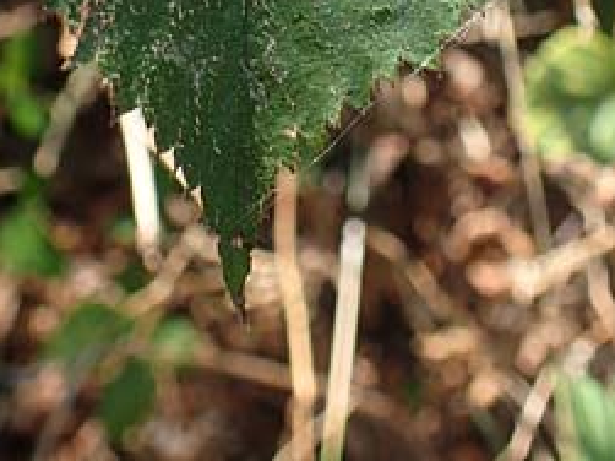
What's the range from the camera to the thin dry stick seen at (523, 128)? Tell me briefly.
Around 36.6 cm.
